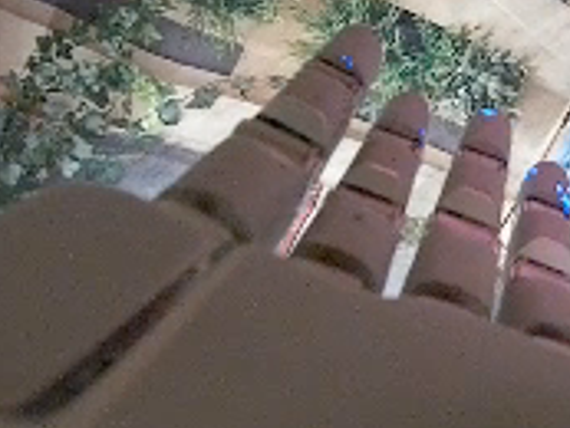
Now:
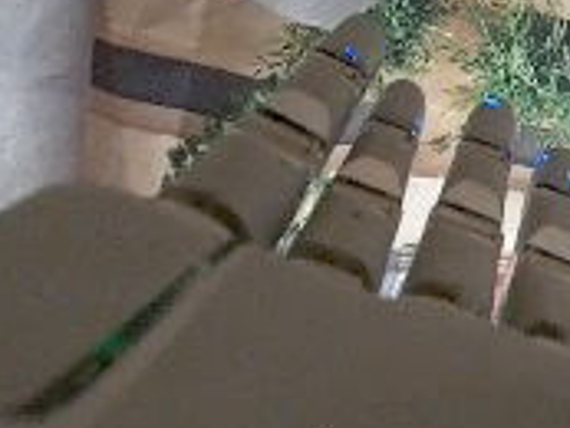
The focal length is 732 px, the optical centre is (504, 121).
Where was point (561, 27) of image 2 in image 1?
[396, 13]
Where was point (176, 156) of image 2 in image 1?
[42, 43]
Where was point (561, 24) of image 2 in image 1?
[396, 10]
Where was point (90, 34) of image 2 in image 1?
out of view
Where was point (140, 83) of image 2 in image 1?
out of view
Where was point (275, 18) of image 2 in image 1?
out of view
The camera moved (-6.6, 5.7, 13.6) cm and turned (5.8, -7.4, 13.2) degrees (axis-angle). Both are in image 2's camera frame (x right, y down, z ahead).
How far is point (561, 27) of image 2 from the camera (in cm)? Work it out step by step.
Match in image 1: (396, 13)
Lens distortion: small, but non-square pixels can throw off triangulation
Depth ≈ 55.8 cm
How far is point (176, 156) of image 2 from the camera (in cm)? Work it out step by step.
Match in image 1: (42, 43)
Lens distortion: small, but non-square pixels can throw off triangulation
Depth ≈ 47.8 cm
